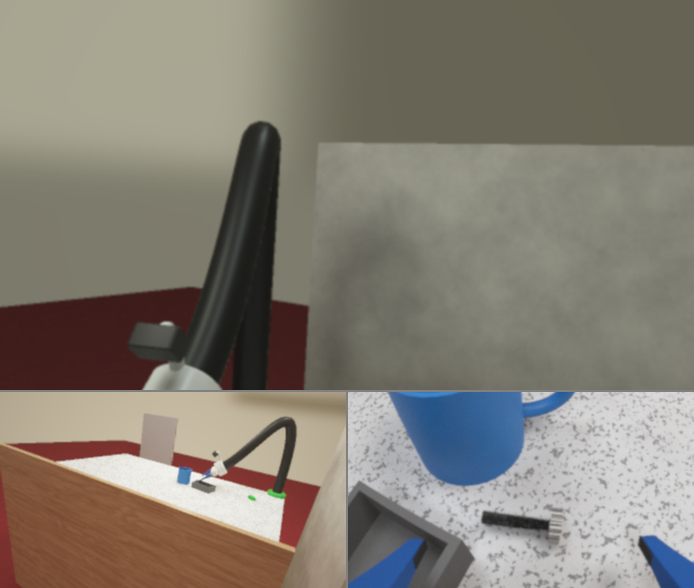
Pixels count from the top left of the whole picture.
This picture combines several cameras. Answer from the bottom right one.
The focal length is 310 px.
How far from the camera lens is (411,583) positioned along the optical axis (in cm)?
15.5

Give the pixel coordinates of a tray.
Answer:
(360, 551)

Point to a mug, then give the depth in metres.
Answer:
(474, 413), 0.133 metres

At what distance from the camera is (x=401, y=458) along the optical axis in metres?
0.197

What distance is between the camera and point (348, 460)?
0.198 metres

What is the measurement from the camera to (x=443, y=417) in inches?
5.13

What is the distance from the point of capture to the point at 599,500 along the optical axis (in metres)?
0.177

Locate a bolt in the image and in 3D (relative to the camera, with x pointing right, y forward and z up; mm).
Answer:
(526,522), at (3, 159, -17)
